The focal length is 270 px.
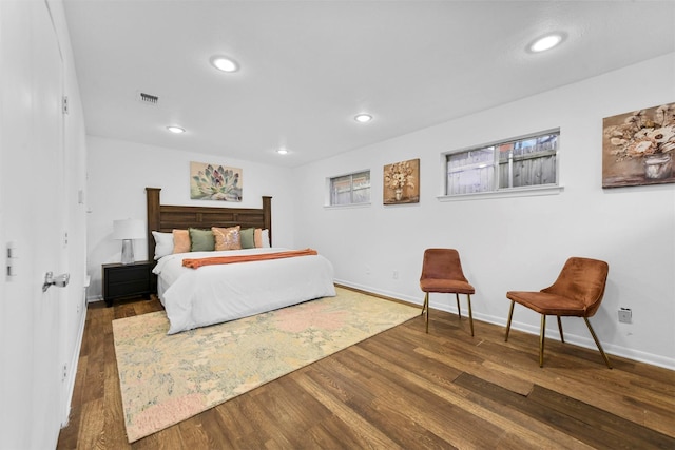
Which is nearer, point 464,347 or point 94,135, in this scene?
point 464,347

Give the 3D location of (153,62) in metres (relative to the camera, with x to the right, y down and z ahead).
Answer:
(-1.43, -1.26, 2.10)

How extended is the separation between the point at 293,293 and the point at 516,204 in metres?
2.76

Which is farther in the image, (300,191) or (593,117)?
(300,191)

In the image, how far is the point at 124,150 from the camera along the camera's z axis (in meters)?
4.06

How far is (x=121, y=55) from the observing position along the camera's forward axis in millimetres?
2014

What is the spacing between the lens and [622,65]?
221cm

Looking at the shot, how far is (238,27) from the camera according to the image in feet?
5.76

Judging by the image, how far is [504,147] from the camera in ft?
9.93

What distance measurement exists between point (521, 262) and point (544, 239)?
312mm

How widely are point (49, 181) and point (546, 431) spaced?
2.73 metres

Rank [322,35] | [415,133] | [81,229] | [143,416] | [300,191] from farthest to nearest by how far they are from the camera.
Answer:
[300,191], [415,133], [81,229], [322,35], [143,416]

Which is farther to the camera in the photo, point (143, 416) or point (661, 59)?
point (661, 59)

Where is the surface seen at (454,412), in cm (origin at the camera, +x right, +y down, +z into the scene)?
(69, 111, 160)

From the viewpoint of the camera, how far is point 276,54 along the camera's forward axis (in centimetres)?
202

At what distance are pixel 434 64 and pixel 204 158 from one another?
4.08 metres

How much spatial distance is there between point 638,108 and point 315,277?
3569 millimetres

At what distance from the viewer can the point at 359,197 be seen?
4.71 meters

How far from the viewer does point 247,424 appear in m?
1.51

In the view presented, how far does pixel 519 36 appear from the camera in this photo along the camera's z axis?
1854 millimetres

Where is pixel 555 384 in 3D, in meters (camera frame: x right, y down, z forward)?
(1.51, 1.11, 1.88)

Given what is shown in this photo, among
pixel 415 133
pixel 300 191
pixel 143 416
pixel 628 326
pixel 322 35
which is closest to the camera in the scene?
pixel 143 416

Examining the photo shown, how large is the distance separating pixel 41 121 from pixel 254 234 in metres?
3.98
